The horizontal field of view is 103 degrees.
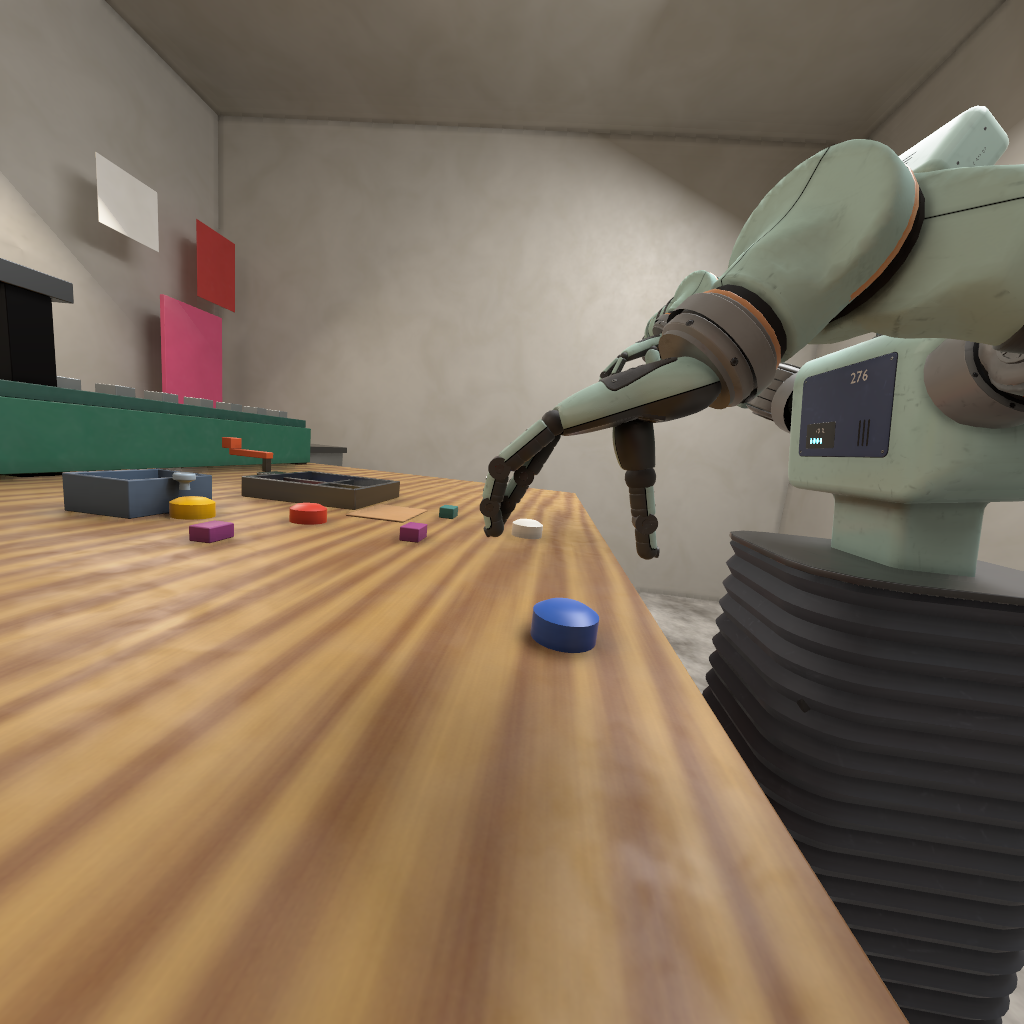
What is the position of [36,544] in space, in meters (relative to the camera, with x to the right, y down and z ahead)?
(-0.508, 0.035, 0.431)

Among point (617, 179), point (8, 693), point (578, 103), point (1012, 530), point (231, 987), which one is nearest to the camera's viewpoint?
point (231, 987)

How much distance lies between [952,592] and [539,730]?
0.555 meters

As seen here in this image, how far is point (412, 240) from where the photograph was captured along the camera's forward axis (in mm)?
2981

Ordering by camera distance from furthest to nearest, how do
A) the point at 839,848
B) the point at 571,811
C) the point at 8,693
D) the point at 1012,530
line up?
the point at 1012,530
the point at 839,848
the point at 8,693
the point at 571,811

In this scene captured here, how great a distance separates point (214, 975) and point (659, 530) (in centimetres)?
324.6

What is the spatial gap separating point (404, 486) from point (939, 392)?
1175mm

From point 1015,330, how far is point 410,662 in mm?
355

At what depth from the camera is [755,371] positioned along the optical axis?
199 mm

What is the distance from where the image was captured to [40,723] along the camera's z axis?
194 millimetres

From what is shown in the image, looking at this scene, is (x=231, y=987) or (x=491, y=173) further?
(x=491, y=173)

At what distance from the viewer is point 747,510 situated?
3.037 meters

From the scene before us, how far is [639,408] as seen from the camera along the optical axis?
21.8 centimetres

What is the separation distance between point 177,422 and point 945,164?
1513 mm

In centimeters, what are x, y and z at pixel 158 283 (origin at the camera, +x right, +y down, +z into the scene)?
(-236.4, -152.8, 269.6)

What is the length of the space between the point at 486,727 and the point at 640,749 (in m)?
0.085

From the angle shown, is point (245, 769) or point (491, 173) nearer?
point (245, 769)

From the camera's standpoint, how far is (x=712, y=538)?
3090mm

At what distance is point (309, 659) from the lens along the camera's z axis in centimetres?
27.1

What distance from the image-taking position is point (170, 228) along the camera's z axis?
2.733 meters

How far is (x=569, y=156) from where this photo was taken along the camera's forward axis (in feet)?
9.208

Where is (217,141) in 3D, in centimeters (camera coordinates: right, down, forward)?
(-219.4, -276.0, 300.4)

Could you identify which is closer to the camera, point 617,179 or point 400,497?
point 400,497
